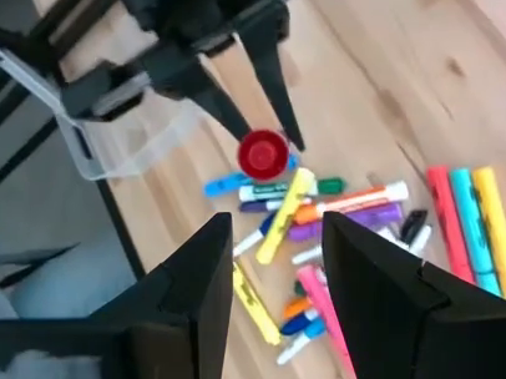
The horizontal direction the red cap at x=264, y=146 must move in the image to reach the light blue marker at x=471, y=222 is right.
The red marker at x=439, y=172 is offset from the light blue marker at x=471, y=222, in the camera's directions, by 2 cm to the left, 4 cm up and 2 cm forward.
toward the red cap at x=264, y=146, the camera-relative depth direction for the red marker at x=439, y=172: closer
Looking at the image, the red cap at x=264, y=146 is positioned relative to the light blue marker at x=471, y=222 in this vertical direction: up.
